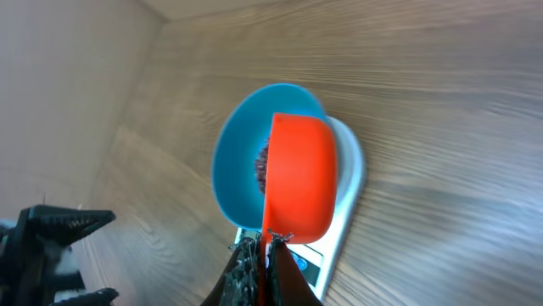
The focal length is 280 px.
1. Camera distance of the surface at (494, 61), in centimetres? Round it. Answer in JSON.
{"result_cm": 27}
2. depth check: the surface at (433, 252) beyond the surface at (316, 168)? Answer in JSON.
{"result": true}
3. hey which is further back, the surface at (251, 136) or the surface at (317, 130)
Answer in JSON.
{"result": "surface at (251, 136)"}
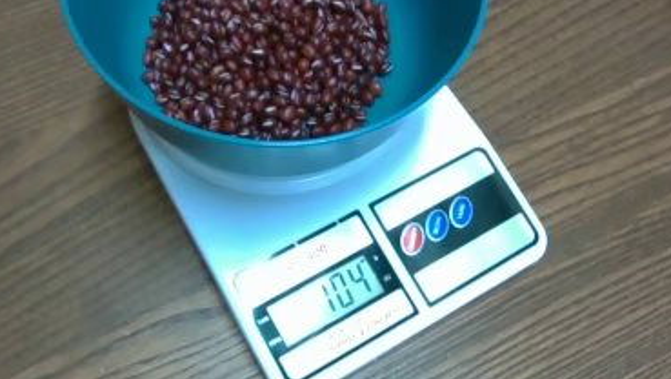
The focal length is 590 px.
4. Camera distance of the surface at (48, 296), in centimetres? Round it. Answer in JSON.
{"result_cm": 27}
